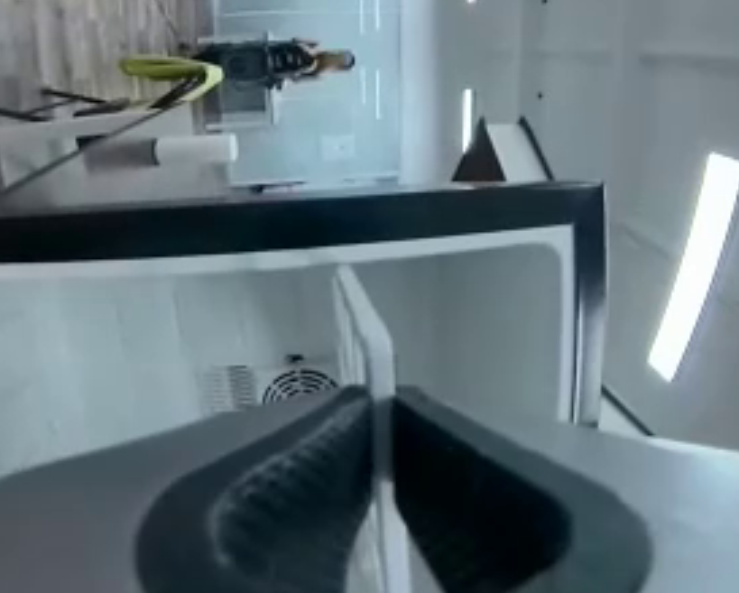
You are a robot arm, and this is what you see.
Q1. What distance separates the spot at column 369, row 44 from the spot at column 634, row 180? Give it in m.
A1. 3.25 m

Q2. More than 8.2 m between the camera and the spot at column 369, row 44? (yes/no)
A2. no

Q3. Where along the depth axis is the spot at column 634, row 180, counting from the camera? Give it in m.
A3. 2.91 m

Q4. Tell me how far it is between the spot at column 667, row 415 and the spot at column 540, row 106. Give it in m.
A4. 3.33 m

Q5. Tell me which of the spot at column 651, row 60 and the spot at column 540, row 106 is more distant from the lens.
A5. the spot at column 540, row 106

